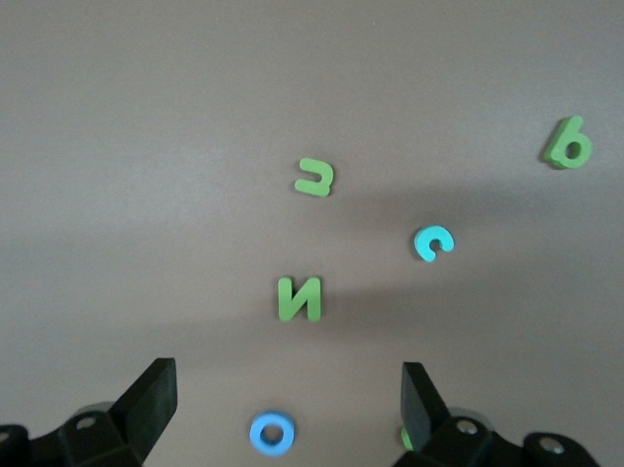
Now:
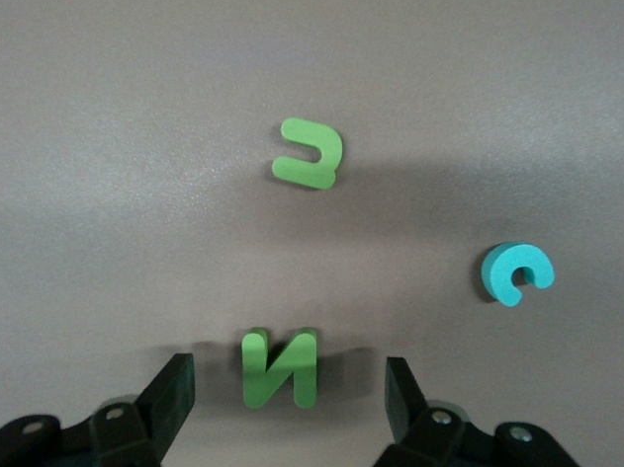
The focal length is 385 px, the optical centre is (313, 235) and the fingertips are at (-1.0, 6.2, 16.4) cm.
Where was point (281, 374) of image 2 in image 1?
[300, 301]
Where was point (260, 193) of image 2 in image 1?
[288, 198]
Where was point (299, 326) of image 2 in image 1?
[311, 274]
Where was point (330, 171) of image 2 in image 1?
[327, 186]
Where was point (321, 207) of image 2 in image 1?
[323, 206]
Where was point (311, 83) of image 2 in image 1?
[315, 138]
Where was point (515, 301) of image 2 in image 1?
[431, 258]
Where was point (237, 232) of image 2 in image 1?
[274, 221]
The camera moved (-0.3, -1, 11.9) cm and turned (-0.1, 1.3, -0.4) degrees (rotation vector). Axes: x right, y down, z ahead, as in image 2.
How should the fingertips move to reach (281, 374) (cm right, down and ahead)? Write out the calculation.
Same point in image 1: (300, 301)
Lens distortion: small
Corrected for the turn = (300, 301) rotated by (0.1, -1.3, 0.4) degrees = (291, 300)
Parallax in y = 300 - 374 = -74 px
Pixels from centre = 300 - 235 = 65 px
Depth = (focal length × move down - pixels from centre × move ahead) / parallax = (385 × (-1) - 65 × 11.9) / (-74) = (-385 - 773.5) / (-74) = -1158.5 / (-74) = 15.7 cm
Right of the camera = (x - centre x) × depth / focal length = (281 - 313) × 15.7 / 385 = -1.3 cm
Down from the camera = (y - centre y) × depth / focal length = (374 - 235) × 15.7 / 385 = 5.7 cm
From the fingertips = (right, down, depth) - fingertips = (-1.3, 5.7, 15.7) - (-1.0, 6.2, 16.4) = (-0.3, -0.5, -0.7) cm
Is that point where the fingertips would close? yes
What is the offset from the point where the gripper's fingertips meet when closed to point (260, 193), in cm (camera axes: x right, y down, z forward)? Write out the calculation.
Same point in image 1: (288, 198)
Lens distortion: small
Corrected for the turn = (288, 198) rotated by (0.1, -1.3, 0.4) degrees = (279, 197)
Parallax in x = 279 - 260 = 19 px
Pixels from centre = 279 - 313 = -34 px
Depth = (focal length × move right - pixels from centre × move ahead) / parallax = (385 × (-0.3) - (-34) × 11.9) / 19 = (-115.5 - (-404.6)) / 19 = 289.1 / 19 = 15.2 cm
Right of the camera = (x - centre x) × depth / focal length = (260 - 313) × 15.2 / 385 = -2.1 cm
Down from the camera = (y - centre y) × depth / focal length = (193 - 235) × 15.2 / 385 = -1.7 cm
From the fingertips = (right, down, depth) - fingertips = (-2.1, -1.7, 15.2) - (-1.0, 6.2, 16.4) = (-1.1, -7.9, -1.2) cm
Is that point where the fingertips would close? no
